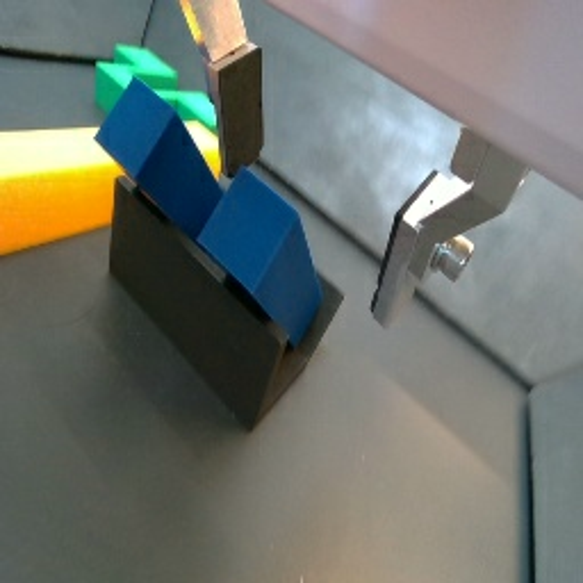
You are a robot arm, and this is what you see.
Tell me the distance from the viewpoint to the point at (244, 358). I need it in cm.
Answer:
17.5 cm
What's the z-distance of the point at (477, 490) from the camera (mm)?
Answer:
219 mm
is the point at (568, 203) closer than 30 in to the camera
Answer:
Yes
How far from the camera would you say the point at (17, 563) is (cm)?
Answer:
11.9 cm
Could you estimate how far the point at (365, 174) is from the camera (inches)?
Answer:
15.5 in
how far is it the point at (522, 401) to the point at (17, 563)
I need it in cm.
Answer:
35.2 cm
